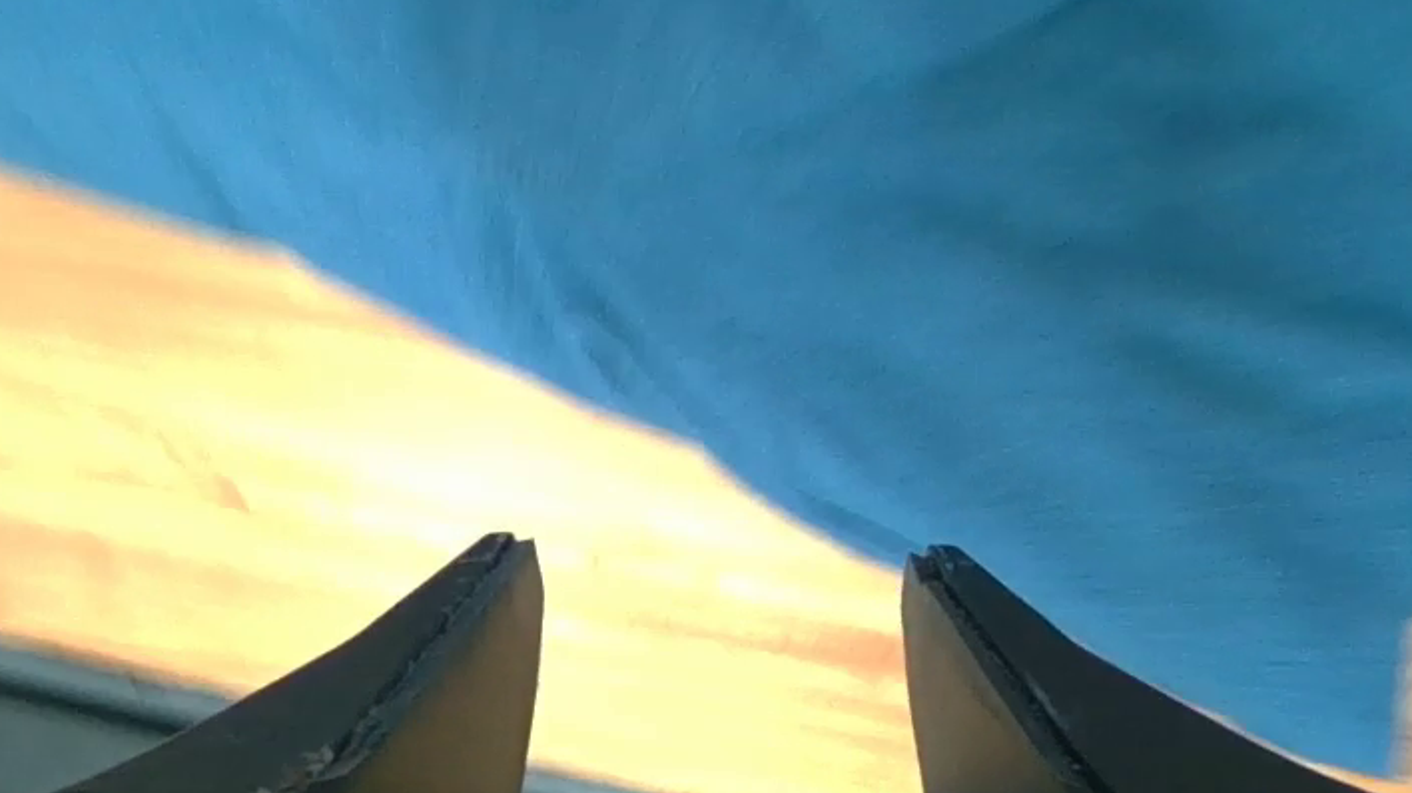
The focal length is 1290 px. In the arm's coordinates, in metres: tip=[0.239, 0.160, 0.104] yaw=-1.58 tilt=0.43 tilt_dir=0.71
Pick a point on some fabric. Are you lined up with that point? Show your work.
Fabric: pixel (1183, 126)
Where the gripper would land: (864, 247)
Gap right in the picture ≈ 0.048 m
Gap up in the picture ≈ 0.025 m
Picture right, in the arm's axes = (cos(yaw), sin(yaw)) = (cos(-1.58), sin(-1.58)) = (-0.009, -1.000)
Picture up, in the arm's axes = (-sin(yaw), cos(yaw)) = (1.000, -0.009)
Move = gap right × picture right + gap up × picture up = 0.048 × (-0.009, -1.000) + 0.025 × (1.000, -0.009) = (0.025, -0.048) m
Target = tip + move = (0.239, 0.160) + (0.025, -0.048) = (0.264, 0.112) m
Length of the move = √(0.025² + (-0.048)²) = 0.054 m
Lined up (within 0.02 m)? 0.054 ≥ 0.02, so no
